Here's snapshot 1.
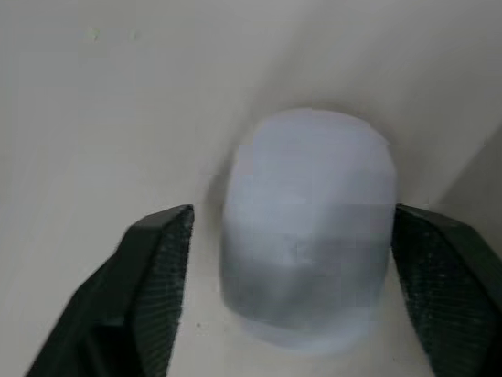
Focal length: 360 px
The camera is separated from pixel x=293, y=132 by 8.5 cm.
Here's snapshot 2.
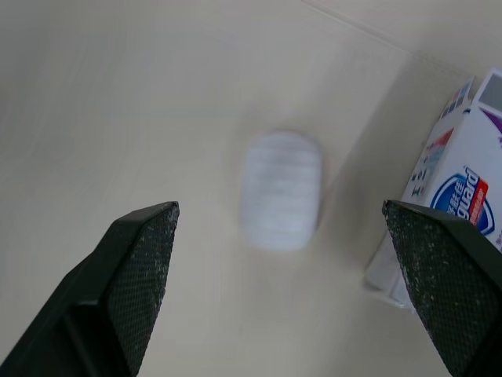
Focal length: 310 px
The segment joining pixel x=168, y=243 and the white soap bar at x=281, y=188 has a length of 7.4 cm.
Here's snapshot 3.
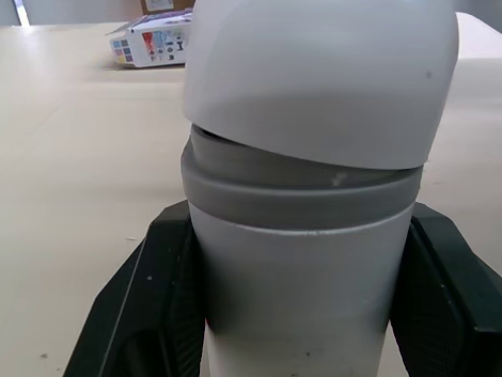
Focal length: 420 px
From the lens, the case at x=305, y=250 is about 6.4 cm away.
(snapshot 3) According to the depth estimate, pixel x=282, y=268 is 6.6 cm from the camera.
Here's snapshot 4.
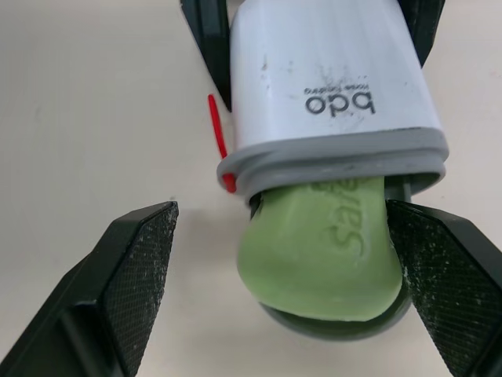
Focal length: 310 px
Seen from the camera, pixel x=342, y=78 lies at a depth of 9.0 cm.
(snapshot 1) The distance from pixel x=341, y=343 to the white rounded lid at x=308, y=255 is 2.4 cm.
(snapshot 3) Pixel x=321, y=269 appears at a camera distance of 6.6 cm.
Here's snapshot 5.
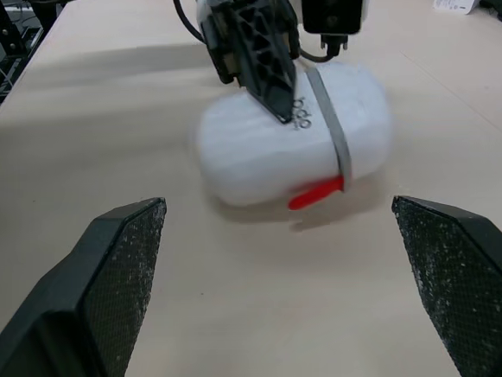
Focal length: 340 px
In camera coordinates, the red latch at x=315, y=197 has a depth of 17.7 cm.
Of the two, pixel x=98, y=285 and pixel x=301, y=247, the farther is pixel x=301, y=247.
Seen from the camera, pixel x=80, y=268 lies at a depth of 6.2 cm.
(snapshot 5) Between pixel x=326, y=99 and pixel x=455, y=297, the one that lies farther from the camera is pixel x=326, y=99.
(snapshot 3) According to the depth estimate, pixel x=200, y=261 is 7.6 cm from the camera.
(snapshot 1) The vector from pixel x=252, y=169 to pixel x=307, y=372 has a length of 5.3 cm.
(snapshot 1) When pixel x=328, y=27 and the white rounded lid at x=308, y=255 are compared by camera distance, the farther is pixel x=328, y=27.
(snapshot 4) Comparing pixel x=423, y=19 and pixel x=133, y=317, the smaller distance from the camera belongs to pixel x=133, y=317.
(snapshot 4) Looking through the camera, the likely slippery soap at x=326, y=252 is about 8.2 cm away.
